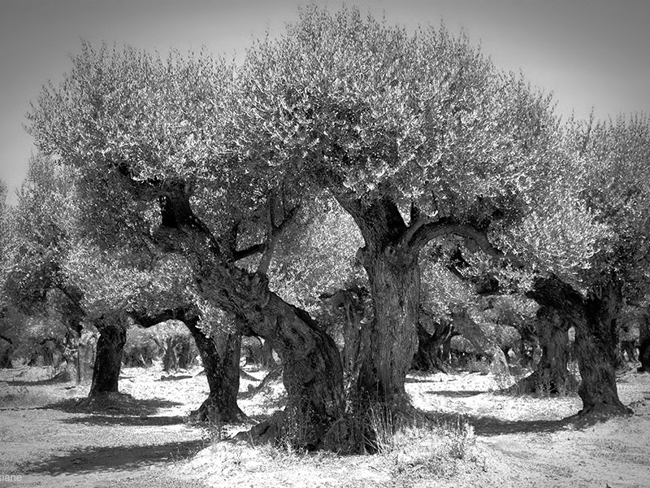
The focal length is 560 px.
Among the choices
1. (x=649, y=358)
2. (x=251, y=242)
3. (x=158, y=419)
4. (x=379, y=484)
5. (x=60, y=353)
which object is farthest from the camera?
(x=60, y=353)

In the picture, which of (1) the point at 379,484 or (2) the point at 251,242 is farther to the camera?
(2) the point at 251,242

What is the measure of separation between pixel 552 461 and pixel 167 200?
10310 millimetres

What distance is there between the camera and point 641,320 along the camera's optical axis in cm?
3994

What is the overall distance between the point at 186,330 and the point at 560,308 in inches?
1834

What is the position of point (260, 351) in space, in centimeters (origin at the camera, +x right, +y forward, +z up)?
(-753, 6505, -1256)

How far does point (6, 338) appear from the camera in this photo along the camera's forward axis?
44450mm

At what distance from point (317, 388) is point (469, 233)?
17.1 feet

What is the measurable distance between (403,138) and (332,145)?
1.52 metres

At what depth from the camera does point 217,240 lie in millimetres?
13734

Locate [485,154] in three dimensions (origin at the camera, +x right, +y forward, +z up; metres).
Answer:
(3.30, 11.42, 1.85)

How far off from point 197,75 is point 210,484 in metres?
9.38

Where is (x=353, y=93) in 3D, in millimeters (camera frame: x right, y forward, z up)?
(542, 10736, 2893)

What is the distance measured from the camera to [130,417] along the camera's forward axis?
2467 centimetres

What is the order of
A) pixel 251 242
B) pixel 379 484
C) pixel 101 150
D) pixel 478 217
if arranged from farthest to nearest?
pixel 251 242 > pixel 478 217 > pixel 101 150 > pixel 379 484

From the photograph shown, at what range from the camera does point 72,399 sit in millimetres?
29328

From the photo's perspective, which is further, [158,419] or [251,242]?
[158,419]

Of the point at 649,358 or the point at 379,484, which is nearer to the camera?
the point at 379,484

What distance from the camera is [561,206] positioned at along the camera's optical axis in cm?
1442

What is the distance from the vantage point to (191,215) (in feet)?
42.7

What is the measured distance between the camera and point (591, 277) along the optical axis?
18099 mm

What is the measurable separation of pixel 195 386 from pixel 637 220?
30421 mm

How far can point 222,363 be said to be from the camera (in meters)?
21.9
